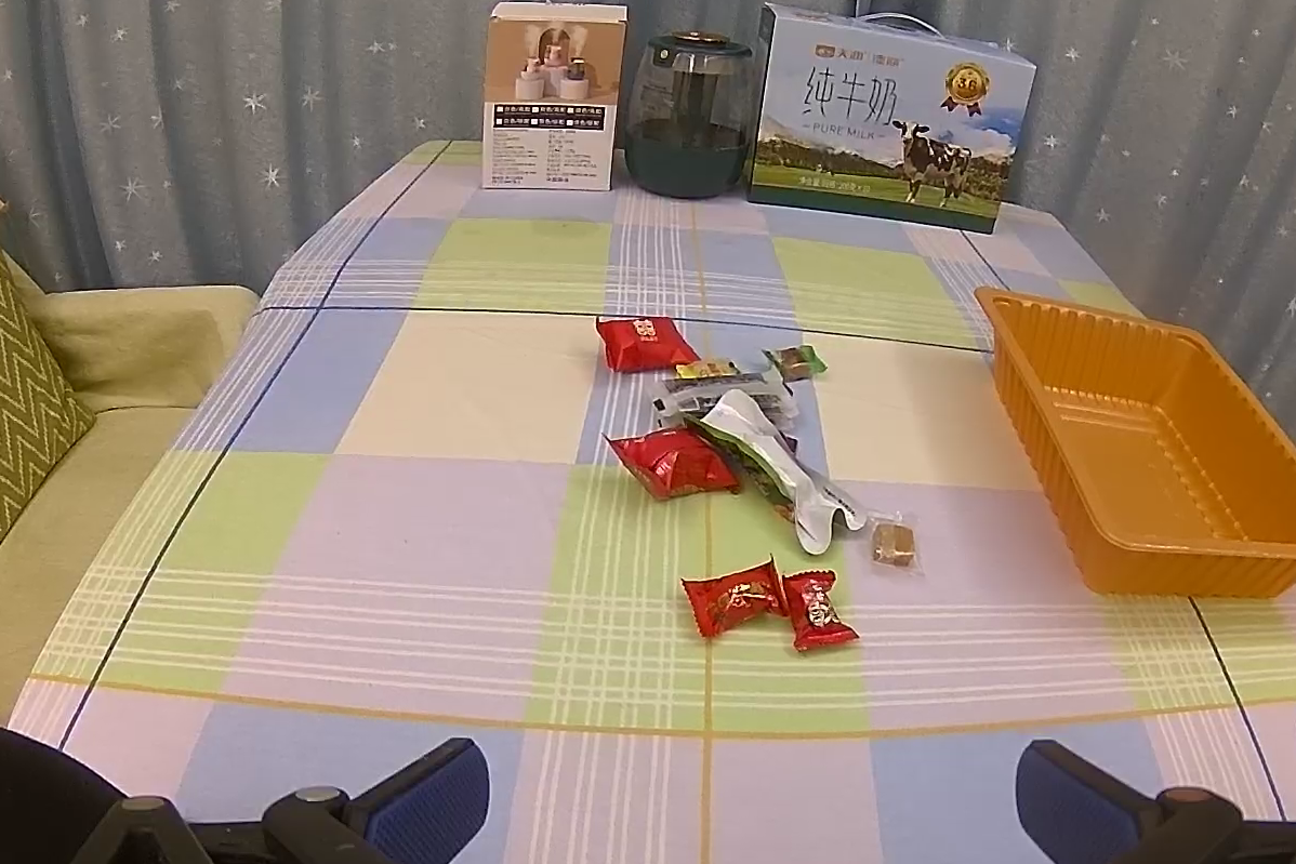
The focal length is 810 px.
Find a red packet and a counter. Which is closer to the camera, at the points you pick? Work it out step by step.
Red packet: pixel (675, 464), depth ≈ 42.3 cm
Counter: pixel (365, 559), depth ≈ 38.0 cm
Comparison: 38.0 < 42.3
Answer: counter
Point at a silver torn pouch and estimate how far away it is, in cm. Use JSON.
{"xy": [776, 467], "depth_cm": 43.4}
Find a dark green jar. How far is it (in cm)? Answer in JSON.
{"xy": [689, 116], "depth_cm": 71.7}
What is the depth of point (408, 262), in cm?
60.4
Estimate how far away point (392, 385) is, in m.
0.48
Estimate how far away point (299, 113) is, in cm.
83.7
